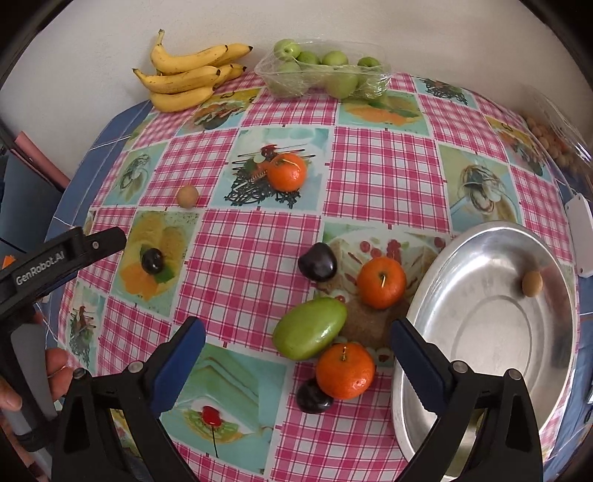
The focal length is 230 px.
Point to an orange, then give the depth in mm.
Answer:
(345, 370), 126 mm

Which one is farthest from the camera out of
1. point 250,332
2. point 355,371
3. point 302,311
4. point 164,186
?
point 164,186

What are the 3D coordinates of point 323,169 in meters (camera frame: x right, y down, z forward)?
(0.028, -0.086, 0.218)

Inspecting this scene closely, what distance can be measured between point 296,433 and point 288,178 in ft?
0.714

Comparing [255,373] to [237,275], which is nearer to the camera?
[255,373]

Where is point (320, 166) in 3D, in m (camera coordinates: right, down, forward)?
(0.026, -0.091, 0.220)

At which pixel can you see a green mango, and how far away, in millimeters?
(309, 327), 141 millimeters

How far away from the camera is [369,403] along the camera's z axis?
0.466ft

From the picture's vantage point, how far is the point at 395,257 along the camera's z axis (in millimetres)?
177

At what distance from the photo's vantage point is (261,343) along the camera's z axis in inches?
6.79

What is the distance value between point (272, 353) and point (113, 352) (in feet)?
0.669

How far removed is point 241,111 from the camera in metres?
0.277

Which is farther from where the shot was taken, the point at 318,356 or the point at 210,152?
the point at 210,152

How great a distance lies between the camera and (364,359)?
0.129 meters

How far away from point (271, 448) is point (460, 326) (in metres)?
0.188

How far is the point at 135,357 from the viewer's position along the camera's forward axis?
182mm

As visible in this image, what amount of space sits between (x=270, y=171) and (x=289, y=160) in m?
0.021

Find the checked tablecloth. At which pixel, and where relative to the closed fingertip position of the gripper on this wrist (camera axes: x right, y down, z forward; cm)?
(259, 237), offset (-3.3, -5.2, 7.4)

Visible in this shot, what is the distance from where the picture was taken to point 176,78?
27.0 cm

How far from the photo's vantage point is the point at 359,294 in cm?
17.3
